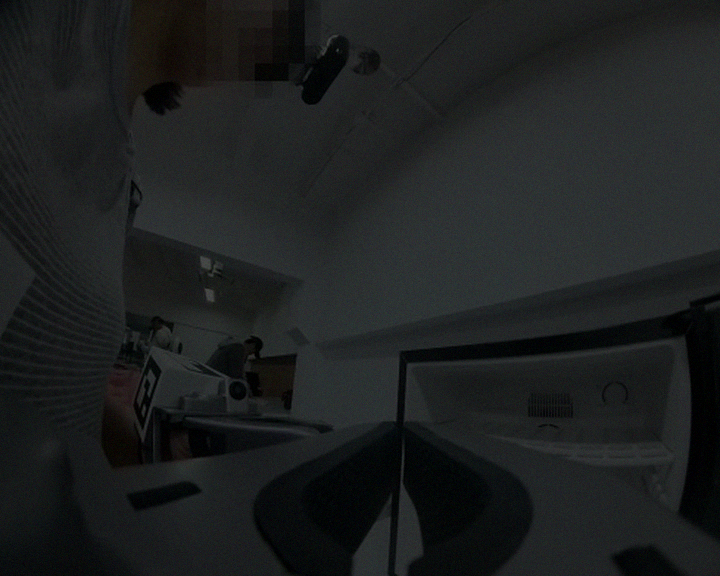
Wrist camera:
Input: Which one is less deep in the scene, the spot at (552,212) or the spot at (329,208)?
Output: spot at (552,212)
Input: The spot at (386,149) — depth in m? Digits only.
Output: 1.95
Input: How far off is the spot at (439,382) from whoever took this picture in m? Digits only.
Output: 0.38
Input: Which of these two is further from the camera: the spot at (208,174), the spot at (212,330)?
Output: spot at (212,330)
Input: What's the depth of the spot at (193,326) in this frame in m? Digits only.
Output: 4.40
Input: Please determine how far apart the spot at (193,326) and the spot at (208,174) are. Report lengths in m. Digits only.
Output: 3.61
